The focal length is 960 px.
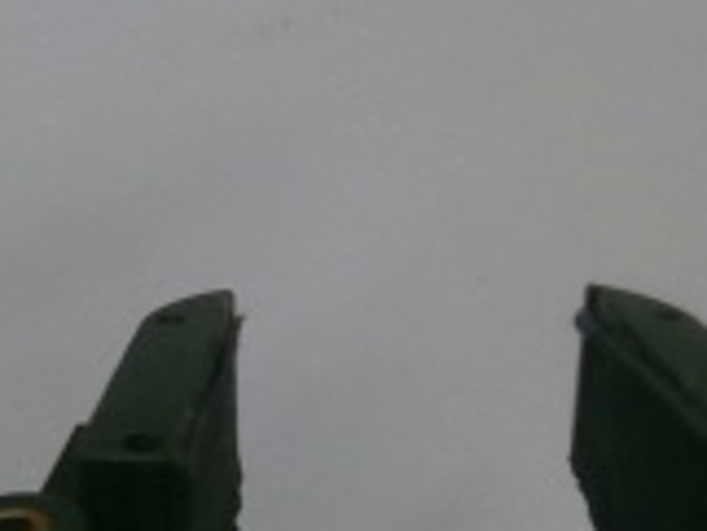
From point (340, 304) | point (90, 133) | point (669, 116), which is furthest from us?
point (669, 116)

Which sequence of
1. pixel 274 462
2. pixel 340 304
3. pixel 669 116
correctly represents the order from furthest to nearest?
pixel 669 116
pixel 340 304
pixel 274 462

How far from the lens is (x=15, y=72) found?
9.12 inches

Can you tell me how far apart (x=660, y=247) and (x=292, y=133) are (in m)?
0.088

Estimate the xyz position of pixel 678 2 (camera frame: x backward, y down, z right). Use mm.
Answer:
(-274, -73, 91)

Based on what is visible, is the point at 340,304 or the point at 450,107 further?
the point at 450,107

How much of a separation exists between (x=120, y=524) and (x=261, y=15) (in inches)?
7.90

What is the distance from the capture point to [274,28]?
25.1 centimetres

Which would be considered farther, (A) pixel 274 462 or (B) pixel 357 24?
(B) pixel 357 24

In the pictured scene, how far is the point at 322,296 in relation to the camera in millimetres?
198

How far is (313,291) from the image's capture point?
0.199m

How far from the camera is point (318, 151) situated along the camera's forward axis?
224 millimetres

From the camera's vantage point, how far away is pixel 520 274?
0.207 meters

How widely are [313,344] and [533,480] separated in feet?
0.163

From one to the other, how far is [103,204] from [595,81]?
12.8 centimetres

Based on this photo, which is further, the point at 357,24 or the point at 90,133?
the point at 357,24

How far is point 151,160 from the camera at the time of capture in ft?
0.713

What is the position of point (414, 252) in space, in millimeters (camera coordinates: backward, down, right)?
(-207, -3, 13)

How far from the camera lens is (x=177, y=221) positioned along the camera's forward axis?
0.207m

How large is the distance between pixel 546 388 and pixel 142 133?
108mm

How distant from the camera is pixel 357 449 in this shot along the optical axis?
0.176 metres

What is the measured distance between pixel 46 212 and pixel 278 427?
0.072 meters

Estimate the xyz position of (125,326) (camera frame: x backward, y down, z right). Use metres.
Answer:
(-0.188, 0.012, -0.046)
